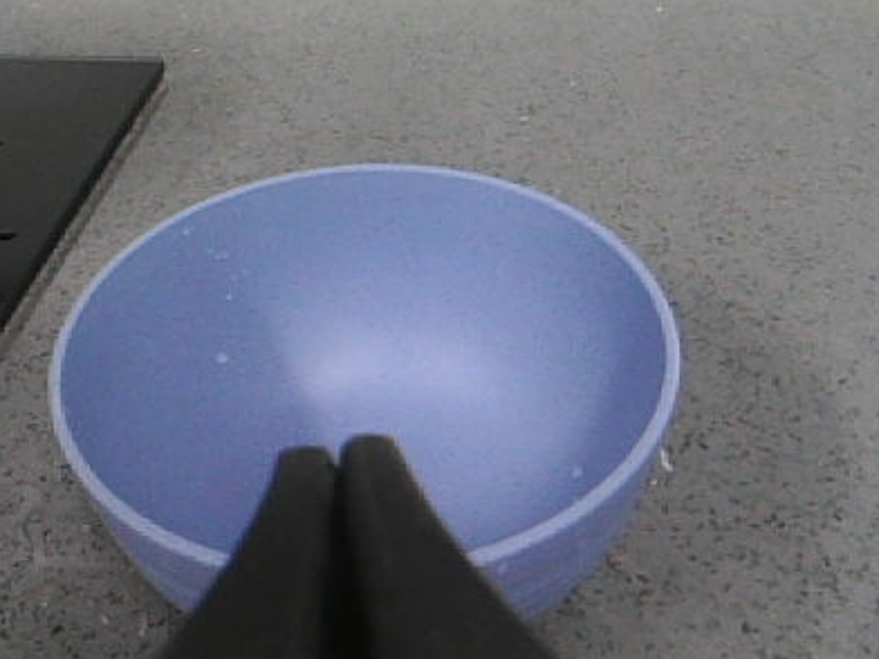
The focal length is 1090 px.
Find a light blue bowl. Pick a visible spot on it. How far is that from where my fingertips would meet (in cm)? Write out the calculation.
Where the fingertips would meet: at (349, 523), depth ≈ 11.7 cm
Light blue bowl: at (440, 310), depth ≈ 33.5 cm
Ahead = object depth - fingertip depth = 33.5 - 11.7 = 21.8 cm
Right of the fingertips ≈ 2.9 cm
Down from the fingertips ≈ -0.6 cm
Distance = sqrt(ahead^2 + right^2 + down^2) = sqrt(21.8^2 + 2.9^2 + (-0.6)^2) = 22.0 cm
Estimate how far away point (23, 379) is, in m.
0.370
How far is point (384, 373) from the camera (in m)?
0.339
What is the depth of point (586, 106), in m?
0.500
